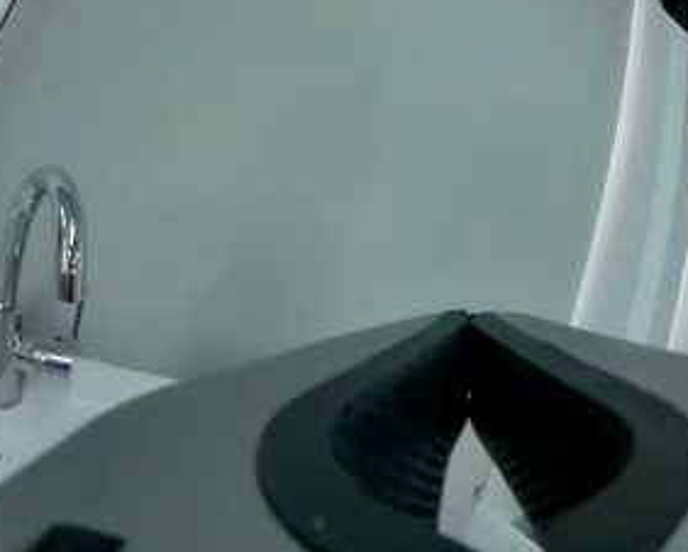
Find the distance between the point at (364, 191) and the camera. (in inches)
approximately 28 in
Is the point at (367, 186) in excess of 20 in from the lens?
yes
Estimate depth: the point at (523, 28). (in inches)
approximately 29 in
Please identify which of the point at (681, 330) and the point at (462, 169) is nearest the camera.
the point at (462, 169)
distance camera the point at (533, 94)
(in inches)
approximately 32 in
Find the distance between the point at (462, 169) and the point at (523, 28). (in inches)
approximately 17 in
